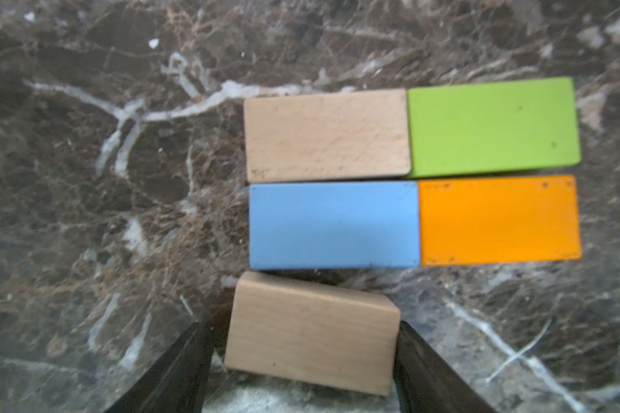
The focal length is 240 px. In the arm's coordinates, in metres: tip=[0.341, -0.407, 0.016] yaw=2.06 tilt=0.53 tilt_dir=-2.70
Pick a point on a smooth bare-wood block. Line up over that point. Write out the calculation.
Smooth bare-wood block: pixel (313, 333)
Spot straight below the gripper: (298, 334)
Gap right in the image ~ 0.005 m
Gap up in the image ~ 0.005 m
Image right, in the arm's axes = (cos(yaw), sin(yaw)) = (cos(2.06), sin(2.06)) = (-0.470, 0.883)
Image up, in the arm's axes = (-sin(yaw), cos(yaw)) = (-0.883, -0.470)
Move = gap right * image right + gap up * image up = 0.005 * (-0.470, 0.883) + 0.005 * (-0.883, -0.470) = (-0.007, 0.002) m
Goal = tip + move = (0.341, -0.407) + (-0.007, 0.002) = (0.334, -0.405) m
Length of the move = sqrt((-0.007)**2 + 0.002**2) = 0.007 m
Lined up before moving (within 0.02 m)? 0.007 < 0.02, so yes
